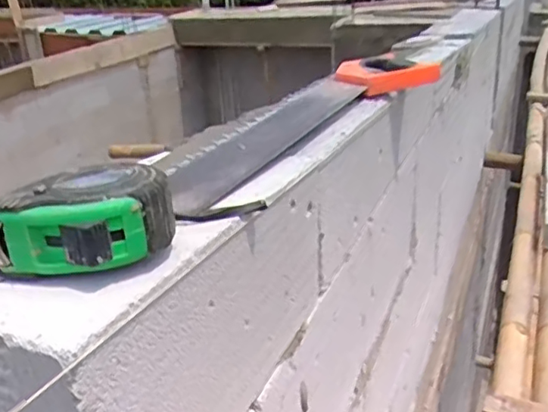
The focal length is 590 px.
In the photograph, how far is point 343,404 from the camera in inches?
26.78

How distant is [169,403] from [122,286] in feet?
0.252

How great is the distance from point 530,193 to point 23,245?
1963 mm

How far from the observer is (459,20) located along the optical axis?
2423 millimetres

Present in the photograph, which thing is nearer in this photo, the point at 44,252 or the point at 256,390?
the point at 44,252

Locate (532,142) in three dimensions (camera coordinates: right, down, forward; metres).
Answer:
(1.072, -0.262, 2.433)

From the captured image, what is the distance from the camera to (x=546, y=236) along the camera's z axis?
1.532m

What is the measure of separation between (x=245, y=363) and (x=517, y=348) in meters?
0.980

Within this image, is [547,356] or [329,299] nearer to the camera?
[329,299]

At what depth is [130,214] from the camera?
0.919 feet

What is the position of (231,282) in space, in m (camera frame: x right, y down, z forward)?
(-0.027, 0.049, 0.371)

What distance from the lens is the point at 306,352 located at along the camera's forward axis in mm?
527

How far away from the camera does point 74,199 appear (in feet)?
0.913

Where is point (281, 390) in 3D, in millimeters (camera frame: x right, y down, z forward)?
(6, 150, 478)

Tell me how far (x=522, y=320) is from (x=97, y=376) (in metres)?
1.167

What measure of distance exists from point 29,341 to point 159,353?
0.072m

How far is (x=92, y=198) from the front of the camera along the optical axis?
0.279 metres

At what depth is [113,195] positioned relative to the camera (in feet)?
0.921

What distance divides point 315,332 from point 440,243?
0.834 meters

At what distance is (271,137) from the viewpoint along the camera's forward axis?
19.52 inches

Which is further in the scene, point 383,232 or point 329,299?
point 383,232

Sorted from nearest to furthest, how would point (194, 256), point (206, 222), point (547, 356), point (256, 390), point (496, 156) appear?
1. point (194, 256)
2. point (206, 222)
3. point (256, 390)
4. point (547, 356)
5. point (496, 156)

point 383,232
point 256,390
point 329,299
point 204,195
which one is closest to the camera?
point 204,195
